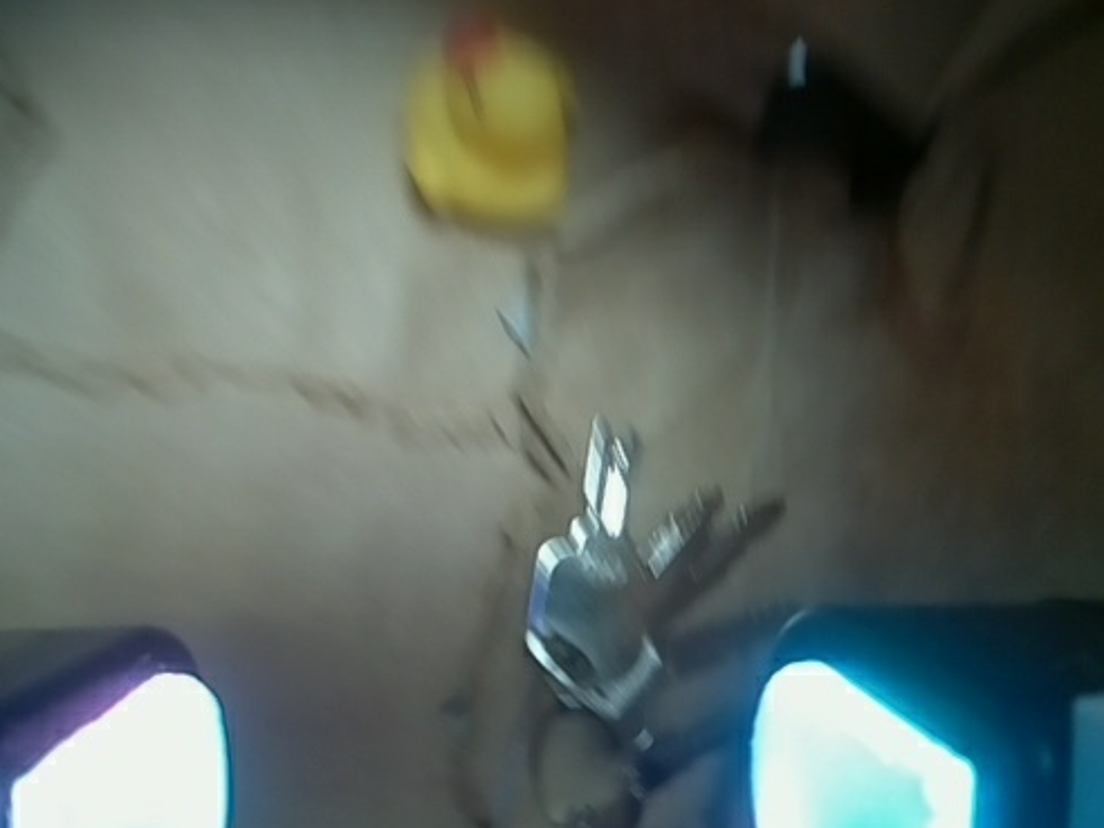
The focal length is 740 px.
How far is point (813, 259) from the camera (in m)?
0.147
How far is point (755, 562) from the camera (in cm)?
15.3
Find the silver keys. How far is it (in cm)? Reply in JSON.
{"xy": [604, 584], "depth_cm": 14.6}
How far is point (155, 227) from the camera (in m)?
0.128
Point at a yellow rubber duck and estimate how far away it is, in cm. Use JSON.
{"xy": [490, 131], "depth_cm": 12.2}
